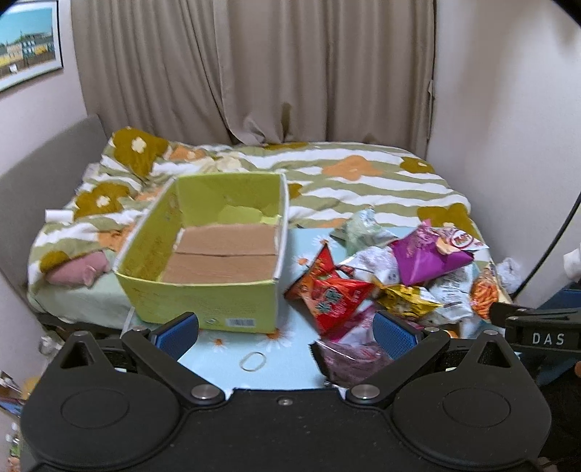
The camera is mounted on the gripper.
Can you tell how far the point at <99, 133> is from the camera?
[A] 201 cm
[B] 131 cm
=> [B] 131 cm
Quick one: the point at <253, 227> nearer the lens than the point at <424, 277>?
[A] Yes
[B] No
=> [B] No
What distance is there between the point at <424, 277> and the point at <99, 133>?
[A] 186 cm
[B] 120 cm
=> [A] 186 cm
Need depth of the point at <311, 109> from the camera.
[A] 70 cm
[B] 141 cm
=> [B] 141 cm
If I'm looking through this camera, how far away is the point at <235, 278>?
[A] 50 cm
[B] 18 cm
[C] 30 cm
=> [A] 50 cm
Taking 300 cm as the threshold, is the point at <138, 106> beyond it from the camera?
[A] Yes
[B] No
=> [B] No
